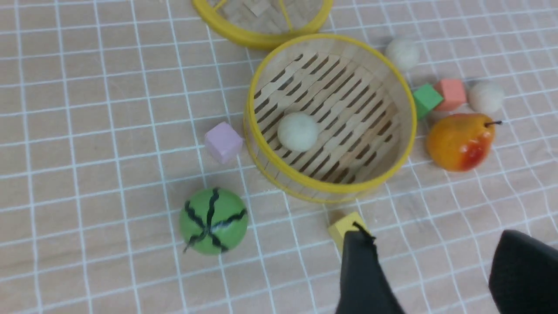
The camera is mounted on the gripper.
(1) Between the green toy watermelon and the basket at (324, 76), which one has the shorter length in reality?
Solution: the green toy watermelon
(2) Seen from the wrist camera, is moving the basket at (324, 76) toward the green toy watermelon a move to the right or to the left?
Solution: left
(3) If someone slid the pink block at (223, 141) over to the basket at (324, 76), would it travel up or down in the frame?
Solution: up
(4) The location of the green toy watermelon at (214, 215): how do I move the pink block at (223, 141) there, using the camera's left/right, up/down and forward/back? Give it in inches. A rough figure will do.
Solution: 0in left, 3in down, 3in back
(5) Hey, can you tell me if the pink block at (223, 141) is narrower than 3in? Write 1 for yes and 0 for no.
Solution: 1
